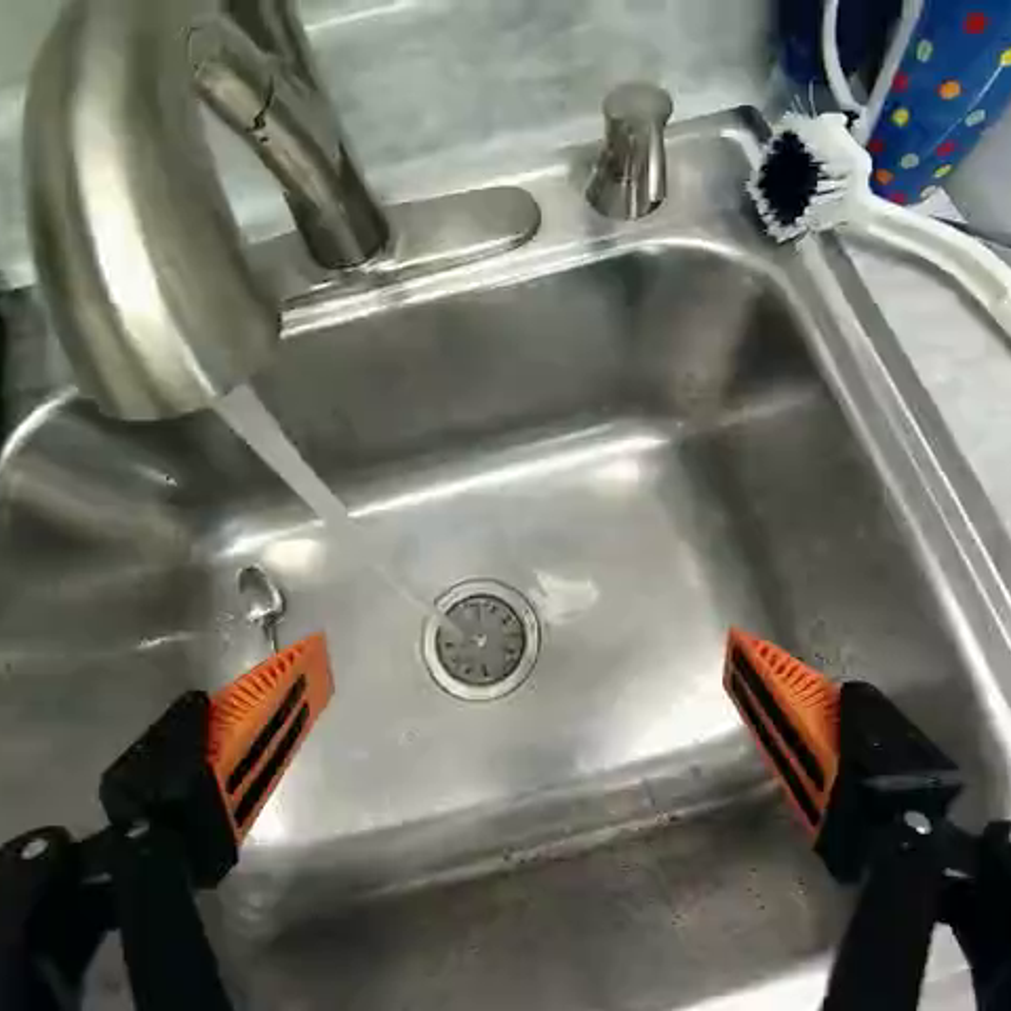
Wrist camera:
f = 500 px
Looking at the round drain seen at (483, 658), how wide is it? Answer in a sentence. For the round drain seen at (483, 658), the width is 11 cm.
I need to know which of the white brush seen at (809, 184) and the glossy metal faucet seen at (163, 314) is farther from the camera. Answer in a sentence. Out of the white brush seen at (809, 184) and the glossy metal faucet seen at (163, 314), the one further from the camera is the white brush.
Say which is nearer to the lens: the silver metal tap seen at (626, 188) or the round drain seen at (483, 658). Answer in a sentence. From the camera's viewpoint, the closer of the silver metal tap seen at (626, 188) and the round drain seen at (483, 658) is the silver metal tap.
